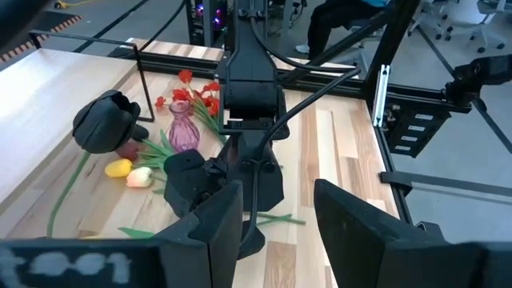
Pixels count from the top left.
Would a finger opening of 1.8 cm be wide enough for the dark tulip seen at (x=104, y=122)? No.
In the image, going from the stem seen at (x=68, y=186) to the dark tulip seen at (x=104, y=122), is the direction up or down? up
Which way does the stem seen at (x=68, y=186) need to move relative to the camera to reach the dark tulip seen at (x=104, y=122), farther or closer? closer
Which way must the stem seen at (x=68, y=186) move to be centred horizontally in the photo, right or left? right
